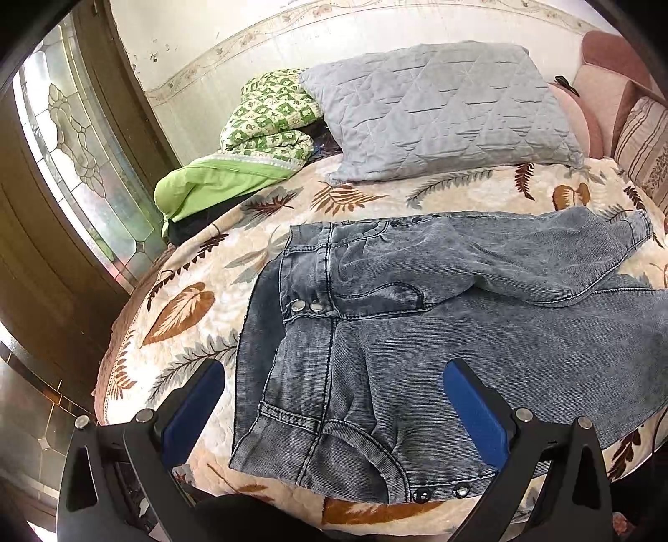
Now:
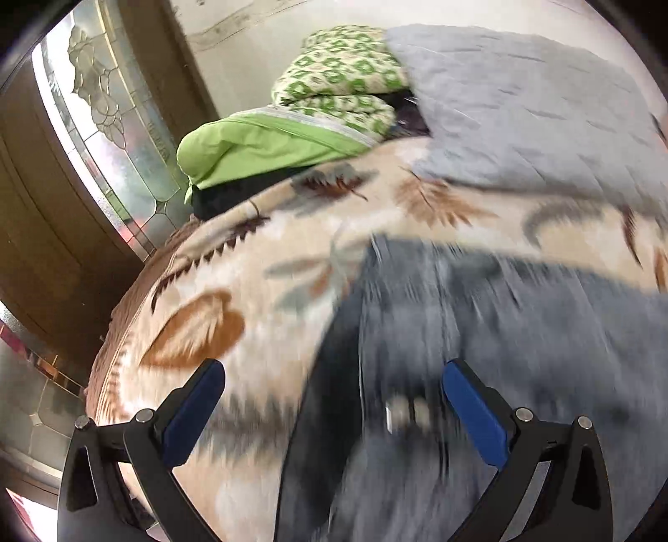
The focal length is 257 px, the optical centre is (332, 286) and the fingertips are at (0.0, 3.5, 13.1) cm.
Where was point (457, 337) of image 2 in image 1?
[335, 262]
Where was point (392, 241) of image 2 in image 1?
[302, 226]
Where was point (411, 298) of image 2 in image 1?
[309, 251]
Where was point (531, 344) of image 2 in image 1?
[391, 259]
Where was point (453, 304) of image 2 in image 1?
[334, 248]
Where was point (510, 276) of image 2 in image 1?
[383, 228]
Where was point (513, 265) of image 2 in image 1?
[389, 222]
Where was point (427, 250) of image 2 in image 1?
[325, 226]
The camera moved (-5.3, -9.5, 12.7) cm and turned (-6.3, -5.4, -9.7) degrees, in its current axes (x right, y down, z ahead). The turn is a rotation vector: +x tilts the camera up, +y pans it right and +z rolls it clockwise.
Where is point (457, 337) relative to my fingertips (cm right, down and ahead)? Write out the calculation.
Match in image 1: (335, 262)
Lens distortion: significant, but it mostly cancels in the depth
Corrected for the turn = (335, 262) rotated by (6.3, 5.4, 9.7) degrees = (366, 236)
Parallax in y = 236 - 337 = -101 px
Pixels from centre = 236 - 286 = -50 px
Depth = (focal length * move down - pixels from centre * move ahead) / parallax = (257 * (-9.5) - (-50) * 12.7) / (-101) = (-2441.5 - (-635)) / (-101) = -1806.5 / (-101) = 17.9 cm
Right of the camera ~ 9.7 cm
Down from the camera ~ 3.9 cm
Offset = (right, down, depth) - fingertips = (9.7, 3.9, 17.9) - (0.0, 3.5, 13.1) = (9.7, 0.4, 4.8) cm
Between the fingers? no
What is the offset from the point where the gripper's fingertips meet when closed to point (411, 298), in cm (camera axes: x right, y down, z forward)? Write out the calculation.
Match in image 1: (309, 251)
Lens distortion: small
Corrected for the turn = (309, 251) rotated by (6.3, 5.4, 9.7) degrees = (342, 221)
Parallax in y = 221 - 298 = -77 px
Pixels from centre = 221 - 286 = -65 px
Depth = (focal length * move down - pixels from centre * move ahead) / parallax = (257 * (-9.5) - (-65) * 12.7) / (-77) = (-2441.5 - (-825.5)) / (-77) = -1616 / (-77) = 21.0 cm
Right of the camera ~ 6.6 cm
Down from the camera ~ 1.0 cm
Offset = (right, down, depth) - fingertips = (6.6, 1.0, 21.0) - (0.0, 3.5, 13.1) = (6.6, -2.5, 7.9) cm
Between the fingers? no
